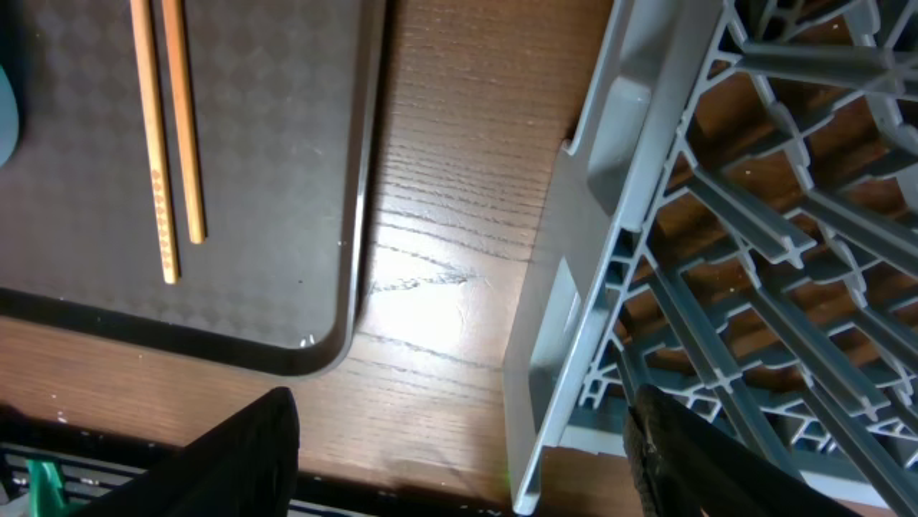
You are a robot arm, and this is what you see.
| the grey lattice rack @ [829, 428] horizontal side vs hand | Right |
| fingers to the grey lattice rack @ [829, 428] forward along the gripper's pointing direction | 10.9 centimeters |
